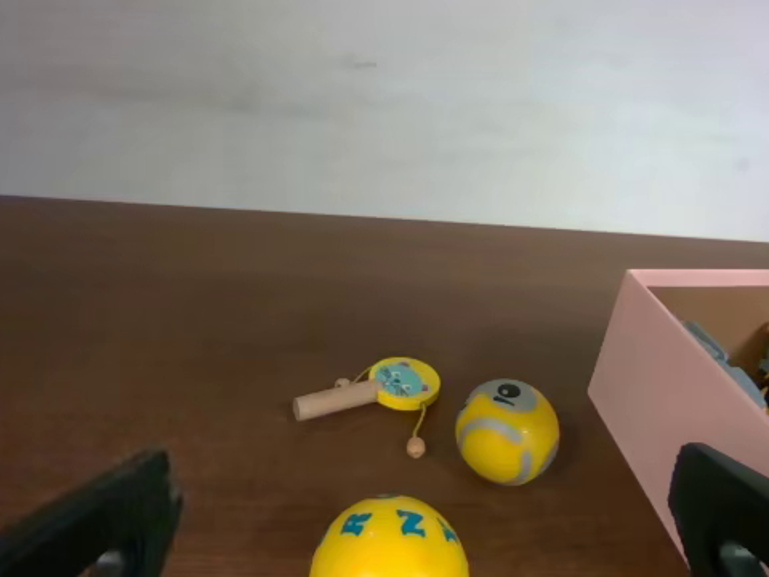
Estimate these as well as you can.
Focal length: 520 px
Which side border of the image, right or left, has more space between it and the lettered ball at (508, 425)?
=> left
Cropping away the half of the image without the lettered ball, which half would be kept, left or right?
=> right
